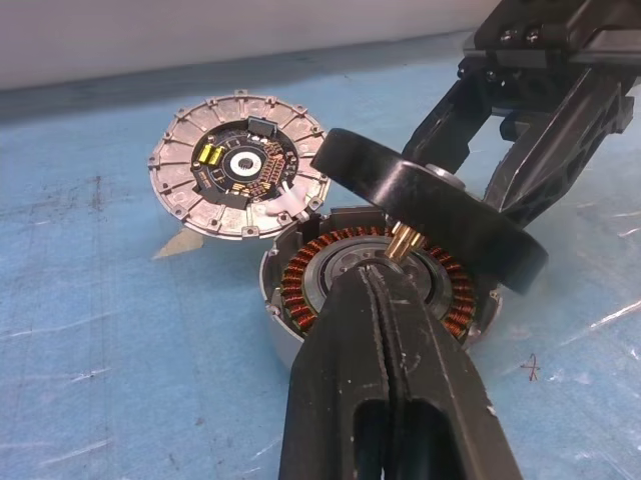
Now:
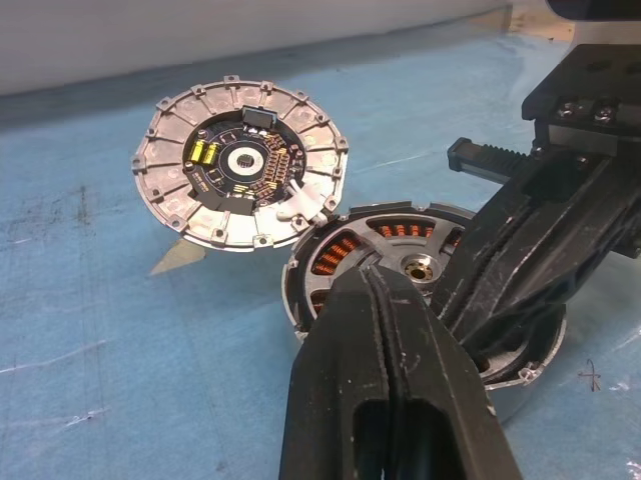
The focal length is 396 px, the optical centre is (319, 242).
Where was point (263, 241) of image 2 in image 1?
[251, 232]
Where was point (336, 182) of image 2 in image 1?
[322, 185]
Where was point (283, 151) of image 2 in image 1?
[280, 157]
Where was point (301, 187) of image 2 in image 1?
[291, 188]
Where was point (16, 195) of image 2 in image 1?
[39, 181]
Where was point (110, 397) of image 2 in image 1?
[110, 360]
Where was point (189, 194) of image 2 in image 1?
[194, 189]
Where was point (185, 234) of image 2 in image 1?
[186, 222]
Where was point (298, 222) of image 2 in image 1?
[283, 218]
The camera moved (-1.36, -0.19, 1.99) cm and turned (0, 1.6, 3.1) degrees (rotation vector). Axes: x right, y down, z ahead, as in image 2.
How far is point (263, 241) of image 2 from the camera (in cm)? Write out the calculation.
In image 1: (251, 232)
Lens distortion: small
Corrected for the turn = (251, 232) rotated by (0, -1.6, -3.1) degrees = (239, 236)
Shift in x = 239 − 263 = -24 px
Pixels from centre = 239 − 319 = -80 px
Depth = (focal length × move right − pixels from centre × move ahead) ÷ shift = (396 × (-1.36) − (-80) × 1.99) ÷ (-24) = (-538.56 − (-159.2)) ÷ (-24) = -379.36 ÷ (-24) = 15.8 cm
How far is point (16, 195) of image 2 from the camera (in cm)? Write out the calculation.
In image 1: (39, 181)
Lens distortion: small
Corrected for the turn = (39, 181) rotated by (0, -1.6, -3.1) degrees = (19, 196)
Shift in x = 19 − 16 = 3 px, too small to triangulate
Depth by eye ≈ 27.4 cm
